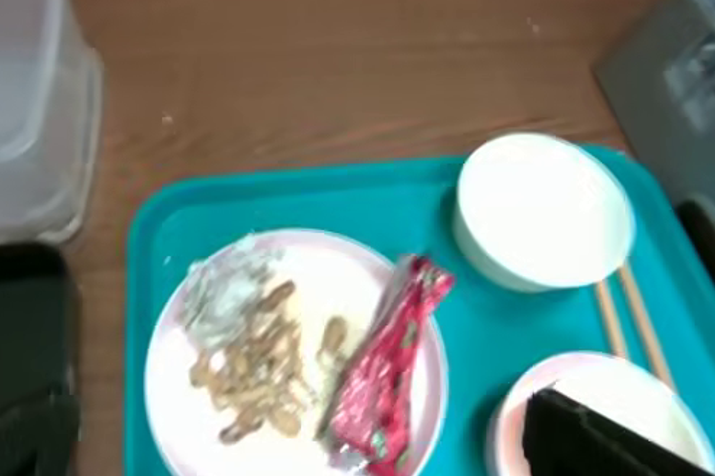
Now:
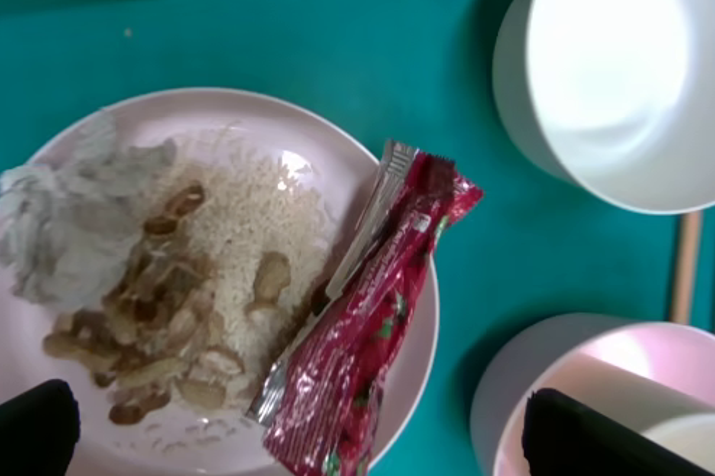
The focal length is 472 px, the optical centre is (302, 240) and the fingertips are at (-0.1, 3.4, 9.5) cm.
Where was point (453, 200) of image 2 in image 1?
[437, 279]
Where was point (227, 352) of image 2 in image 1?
[305, 384]
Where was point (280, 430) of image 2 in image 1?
[343, 417]
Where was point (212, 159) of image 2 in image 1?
[299, 270]
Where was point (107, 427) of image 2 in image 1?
[216, 446]
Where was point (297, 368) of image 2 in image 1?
[351, 374]
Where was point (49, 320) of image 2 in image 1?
[195, 357]
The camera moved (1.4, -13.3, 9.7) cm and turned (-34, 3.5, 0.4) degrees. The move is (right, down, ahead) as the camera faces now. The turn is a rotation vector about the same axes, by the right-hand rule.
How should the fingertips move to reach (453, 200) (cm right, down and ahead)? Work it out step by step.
Match in image 1: (437, 279)
Lens distortion: small
Corrected for the turn = (437, 279) rotated by (34, -3.5, -0.4) degrees = (421, -24)
Disparity in y = -24 - 200 = -224 px
Pixels from centre = -24 - 240 = -264 px
Depth = (focal length * move down - pixels from centre * move ahead) / disparity = (472 * (-13.3) - (-264) * 9.7) / (-224) = (-6277.6 - (-2560.8)) / (-224) = -3716.8 / (-224) = 16.6 cm
Right of the camera = (x - centre x) * depth / focal length = (453 - 302) * 16.6 / 472 = 5.3 cm
Down from the camera = (y - centre y) * depth / focal length = (200 - 240) * 16.6 / 472 = -1.4 cm
Offset = (right, down, depth) - fingertips = (5.3, -1.4, 16.6) - (-0.1, 3.4, 9.5) = (5.4, -4.8, 7.1) cm
Between the fingers? no
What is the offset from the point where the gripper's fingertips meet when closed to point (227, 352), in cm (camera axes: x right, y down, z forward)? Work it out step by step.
Match in image 1: (305, 384)
Lens distortion: small
Corrected for the turn = (305, 384) rotated by (34, -3.5, -0.4) degrees = (275, 95)
Disparity in y = 95 - 352 = -257 px
Pixels from centre = 95 - 240 = -145 px
Depth = (focal length * move down - pixels from centre * move ahead) / disparity = (472 * (-13.3) - (-145) * 9.7) / (-257) = (-6277.6 - (-1406.5)) / (-257) = -4871.1 / (-257) = 19.0 cm
Right of the camera = (x - centre x) * depth / focal length = (227 - 302) * 19.0 / 472 = -3.0 cm
Down from the camera = (y - centre y) * depth / focal length = (352 - 240) * 19.0 / 472 = 4.5 cm
Offset = (right, down, depth) - fingertips = (-3.0, 4.5, 19.0) - (-0.1, 3.4, 9.5) = (-2.9, 1.1, 9.5) cm
Between the fingers? no
